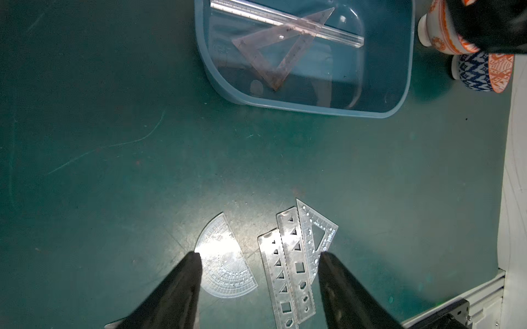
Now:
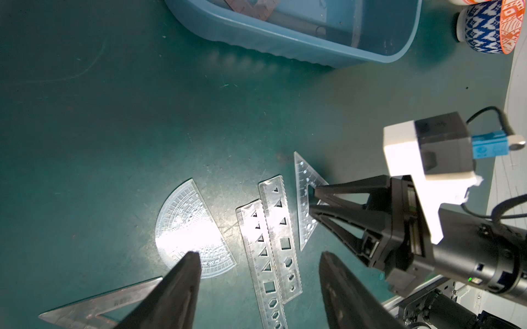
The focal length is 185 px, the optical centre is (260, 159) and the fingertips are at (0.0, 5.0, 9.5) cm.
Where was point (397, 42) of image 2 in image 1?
[394, 98]
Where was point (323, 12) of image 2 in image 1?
[330, 70]
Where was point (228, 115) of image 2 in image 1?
[252, 159]
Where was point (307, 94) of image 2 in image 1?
[317, 138]
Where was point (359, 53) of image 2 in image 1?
[360, 114]
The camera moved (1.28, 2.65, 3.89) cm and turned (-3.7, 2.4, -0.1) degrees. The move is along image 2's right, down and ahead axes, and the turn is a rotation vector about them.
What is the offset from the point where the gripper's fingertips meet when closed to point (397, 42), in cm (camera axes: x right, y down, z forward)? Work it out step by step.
Match in image 1: (394, 98)
Lens distortion: small
With the camera's turn undone = (394, 98) rotated by (3.7, -2.4, 0.1) degrees = (386, 87)
Parallax in y = 87 - 42 = 45 px
Pixels from centre = 87 - 159 = -72 px
Depth = (focal length × move down - pixels from centre × move ahead) / parallax = (185 × 2.65 - (-72) × 3.89) / 45 = (490.25 - (-280.08)) / 45 = 770.33 / 45 = 17.1 cm
Right of the camera ≈ 12.7 cm
Down from the camera ≈ -10.2 cm
From the fingertips = (right, down, depth) - fingertips = (12.7, -10.2, 17.1) - (0.0, 5.0, 9.5) = (12.7, -15.2, 7.6) cm
Between the fingers? no
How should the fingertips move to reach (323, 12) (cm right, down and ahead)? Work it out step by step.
Match in image 1: (330, 70)
Lens distortion: small
With the camera's turn undone = (330, 70) rotated by (3.7, -2.4, 0.1) degrees = (324, 56)
Parallax in y = 56 - 12 = 44 px
Pixels from centre = 56 - 159 = -103 px
Depth = (focal length × move down - pixels from centre × move ahead) / parallax = (185 × 2.65 - (-103) × 3.89) / 44 = (490.25 - (-400.67)) / 44 = 890.92 / 44 = 20.2 cm
Right of the camera ≈ 6.9 cm
Down from the camera ≈ -15.2 cm
From the fingertips = (right, down, depth) - fingertips = (6.9, -15.2, 20.2) - (0.0, 5.0, 9.5) = (6.9, -20.2, 10.7) cm
Between the fingers? no
